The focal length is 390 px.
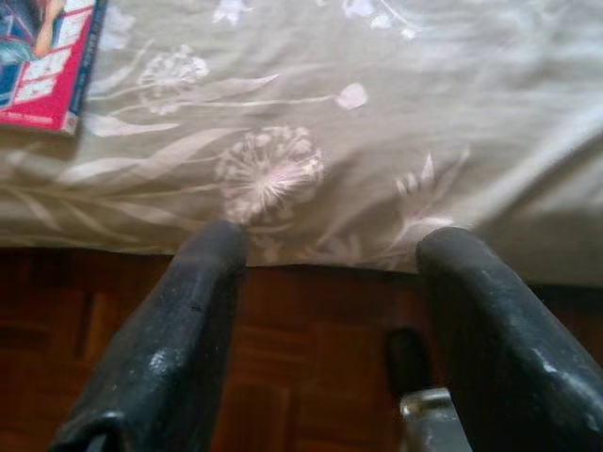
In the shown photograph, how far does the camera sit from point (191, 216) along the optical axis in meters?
0.29

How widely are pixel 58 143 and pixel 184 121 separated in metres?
0.11

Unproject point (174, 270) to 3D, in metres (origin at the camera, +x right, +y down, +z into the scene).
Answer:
(-0.025, 0.009, 0.072)

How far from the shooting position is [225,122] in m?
0.28

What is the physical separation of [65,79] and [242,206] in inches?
6.87

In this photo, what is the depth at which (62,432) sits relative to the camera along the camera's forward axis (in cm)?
5.2

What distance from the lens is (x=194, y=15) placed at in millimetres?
300

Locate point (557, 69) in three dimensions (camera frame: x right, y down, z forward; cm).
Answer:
(17.4, -10.7, 25.6)

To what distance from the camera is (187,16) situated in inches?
11.85

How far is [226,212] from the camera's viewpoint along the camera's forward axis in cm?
28.6

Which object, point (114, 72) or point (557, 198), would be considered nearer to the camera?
point (557, 198)

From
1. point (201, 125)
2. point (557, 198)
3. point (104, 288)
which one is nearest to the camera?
point (557, 198)

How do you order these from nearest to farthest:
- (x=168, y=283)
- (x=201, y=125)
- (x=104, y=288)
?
1. (x=168, y=283)
2. (x=201, y=125)
3. (x=104, y=288)

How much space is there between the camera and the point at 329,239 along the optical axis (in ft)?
0.93

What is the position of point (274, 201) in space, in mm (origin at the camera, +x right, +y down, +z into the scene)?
(-22, -17, 278)

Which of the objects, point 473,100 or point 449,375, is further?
point 473,100

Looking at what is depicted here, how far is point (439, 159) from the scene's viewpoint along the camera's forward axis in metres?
0.26

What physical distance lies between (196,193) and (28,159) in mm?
142

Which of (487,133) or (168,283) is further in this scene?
(487,133)

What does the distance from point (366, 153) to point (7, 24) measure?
31.2cm

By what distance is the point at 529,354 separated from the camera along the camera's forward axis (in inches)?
2.28

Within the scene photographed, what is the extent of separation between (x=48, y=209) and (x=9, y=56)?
0.13 meters

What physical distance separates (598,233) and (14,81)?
17.58 inches
